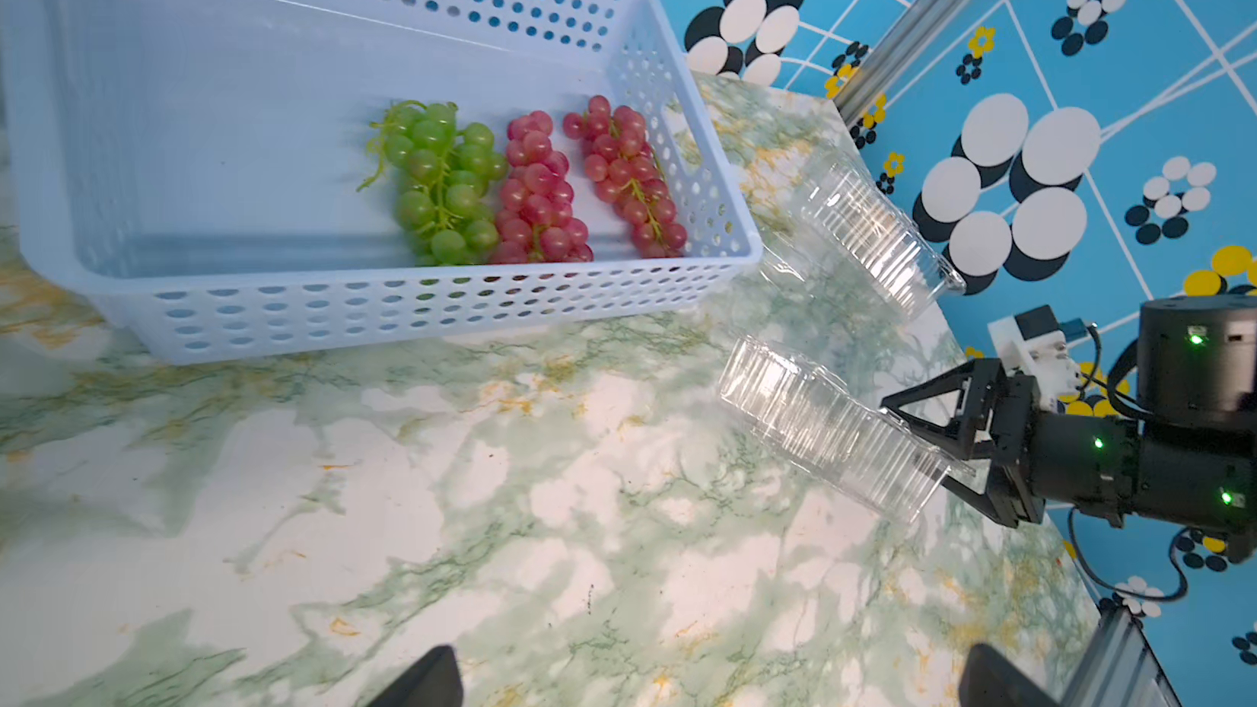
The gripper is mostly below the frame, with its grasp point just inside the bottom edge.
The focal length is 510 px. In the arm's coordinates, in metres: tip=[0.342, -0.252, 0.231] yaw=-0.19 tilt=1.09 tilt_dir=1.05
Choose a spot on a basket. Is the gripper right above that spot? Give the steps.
Basket: pixel (202, 78)
Going straight down, the gripper lands at: (467, 690)
Error right in the picture ≈ -0.205 m
Error up in the picture ≈ 0.279 m
Picture right, in the arm's axes = (cos(yaw), sin(yaw)) = (cos(-0.19), sin(-0.19)) = (0.982, -0.189)
Picture up, in the arm's axes = (-sin(yaw), cos(yaw)) = (0.189, 0.982)
Move = error right × picture right + error up × picture up = -0.205 × (0.982, -0.189) + 0.279 × (0.189, 0.982) = (-0.149, 0.313) m
Target = tip + move = (0.342, -0.252) + (-0.149, 0.313) = (0.193, 0.061) m
Distance to move = √((-0.149)² + 0.313²) = 0.347 m
Lined up (within 0.02 m)? 0.347 ≥ 0.02, so no
